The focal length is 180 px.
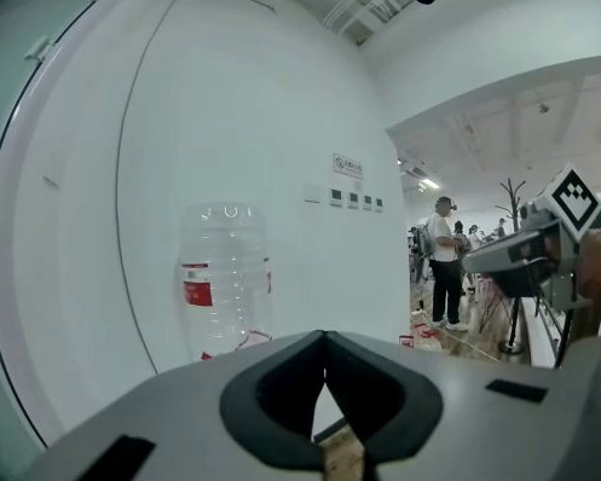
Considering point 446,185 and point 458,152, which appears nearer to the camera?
point 458,152

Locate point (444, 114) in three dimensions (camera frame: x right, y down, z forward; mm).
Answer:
(1086, -994, 997)

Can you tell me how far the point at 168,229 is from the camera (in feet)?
1.773

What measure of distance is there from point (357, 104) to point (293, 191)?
997 millimetres

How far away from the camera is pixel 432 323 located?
2.138m

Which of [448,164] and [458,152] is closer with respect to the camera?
[458,152]

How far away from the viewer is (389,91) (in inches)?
50.29

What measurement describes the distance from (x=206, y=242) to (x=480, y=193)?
6.783m

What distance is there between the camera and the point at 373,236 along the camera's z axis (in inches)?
43.47

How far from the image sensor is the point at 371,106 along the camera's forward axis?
4.194 ft

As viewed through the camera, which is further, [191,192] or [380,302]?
[380,302]

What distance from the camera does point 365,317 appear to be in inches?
39.94

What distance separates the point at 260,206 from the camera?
730 millimetres

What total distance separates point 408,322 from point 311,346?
163.9 cm

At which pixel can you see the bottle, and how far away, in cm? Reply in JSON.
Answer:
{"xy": [225, 278], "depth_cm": 41.7}

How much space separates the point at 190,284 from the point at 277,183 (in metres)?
0.540

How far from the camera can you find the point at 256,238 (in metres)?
0.471

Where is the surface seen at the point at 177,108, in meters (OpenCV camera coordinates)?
(-0.484, -0.508, 0.551)
